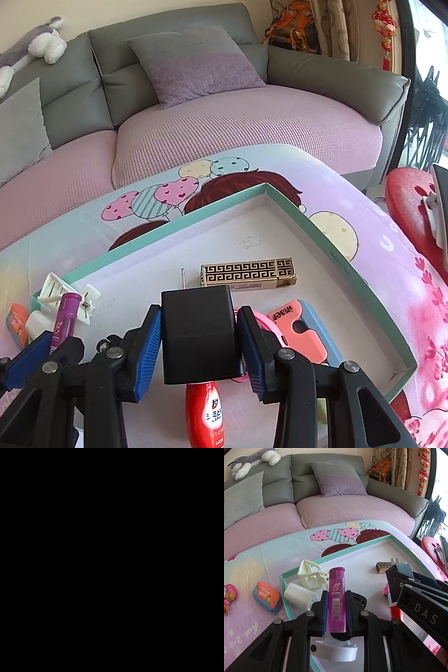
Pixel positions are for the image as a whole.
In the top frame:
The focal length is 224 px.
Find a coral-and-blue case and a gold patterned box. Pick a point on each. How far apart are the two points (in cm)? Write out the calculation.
Coral-and-blue case: at (301, 323), depth: about 14.3 cm
Gold patterned box: at (248, 274), depth: about 18.3 cm
Gap across the image: about 4.6 cm
Depth gap = 18.3 - 14.3 = 4.0 cm
Straight-line distance = sqrt(gap across the image^2 + depth gap^2) = sqrt(4.6^2 + 4.0^2) = 6.1 cm
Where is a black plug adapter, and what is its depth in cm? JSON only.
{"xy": [199, 336], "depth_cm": 10.6}
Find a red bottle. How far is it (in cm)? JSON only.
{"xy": [206, 417], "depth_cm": 10.3}
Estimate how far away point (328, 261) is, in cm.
17.6
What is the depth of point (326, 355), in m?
0.125
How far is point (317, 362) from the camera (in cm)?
12.4
